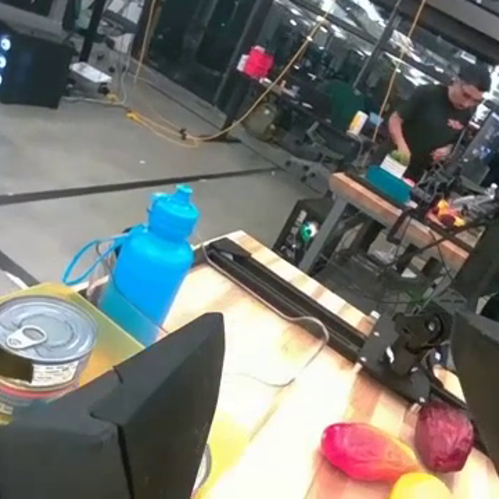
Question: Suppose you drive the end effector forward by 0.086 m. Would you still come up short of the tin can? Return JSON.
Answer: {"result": true}

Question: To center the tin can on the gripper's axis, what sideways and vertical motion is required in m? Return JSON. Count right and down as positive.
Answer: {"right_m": -0.229, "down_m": 0.148}

